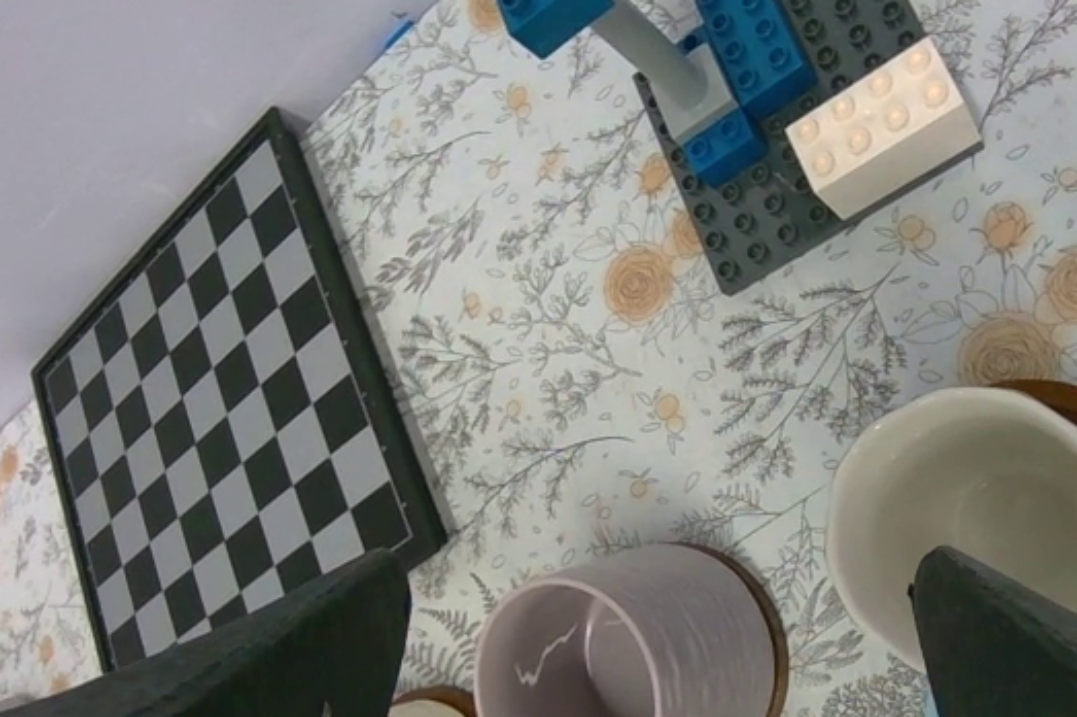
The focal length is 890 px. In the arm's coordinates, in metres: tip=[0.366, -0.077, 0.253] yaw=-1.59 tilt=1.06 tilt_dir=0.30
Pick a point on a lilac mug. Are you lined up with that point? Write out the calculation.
Lilac mug: at (575, 705)
Where the gripper would land, going straight down: (897, 556)
Gap right in the picture ≈ -0.167 m
Gap up in the picture ≈ -0.069 m
Picture right, in the arm's axes = (cos(yaw), sin(yaw)) = (cos(-1.59), sin(-1.59)) = (-0.019, -1.000)
Picture up, in the arm's axes = (-sin(yaw), cos(yaw)) = (1.000, -0.019)
Move = gap right × picture right + gap up × picture up = -0.167 × (-0.019, -1.000) + (-0.069) × (1.000, -0.019) = (-0.066, 0.168) m
Target = tip + move = (0.366, -0.077) + (-0.066, 0.168) = (0.300, 0.091) m
Length of the move = √((-0.066)² + 0.168²) = 0.180 m
Lined up (within 0.02 m)? 0.180 ≥ 0.02, so no
